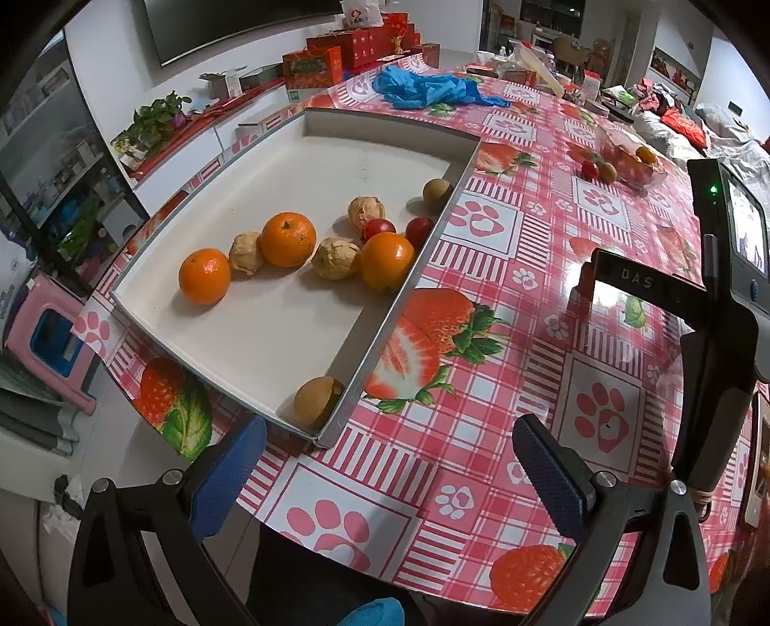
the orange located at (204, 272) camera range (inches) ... 6.4
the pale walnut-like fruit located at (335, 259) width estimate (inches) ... 1.1
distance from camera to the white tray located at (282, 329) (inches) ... 6.9
